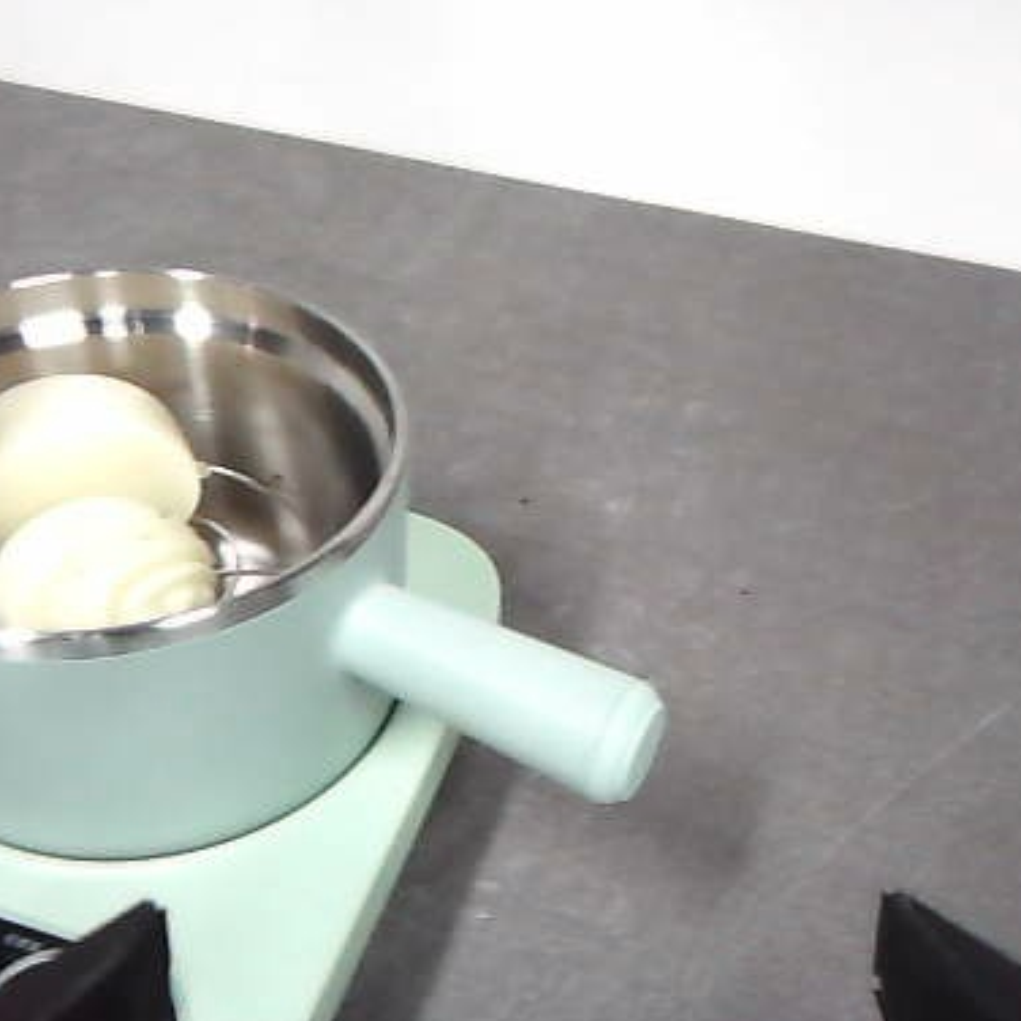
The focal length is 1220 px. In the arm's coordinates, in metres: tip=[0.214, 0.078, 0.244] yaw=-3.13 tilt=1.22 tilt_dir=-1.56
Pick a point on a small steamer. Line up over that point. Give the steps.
Small steamer: at (147, 718)
Spot straight below the gripper: below the image
Offset right in the image ≈ -0.088 m
Offset up in the image ≈ 0.133 m
Image right, in the arm's axes = (cos(yaw), sin(yaw)) = (cos(-3.13), sin(-3.13)) = (-1.000, -0.012)
Image up, in the arm's axes = (-sin(yaw), cos(yaw)) = (0.012, -1.000)
Move = offset right × image right + offset up × image up = -0.088 × (-1.000, -0.012) + 0.133 × (0.012, -1.000) = (0.090, -0.132) m
Goal = tip + move = (0.214, 0.078) + (0.090, -0.132) = (0.304, -0.054) m
Distance to move = √(0.090² + (-0.132)²) = 0.160 m
Already lined up (within 0.02 m)? 0.160 ≥ 0.02, so no
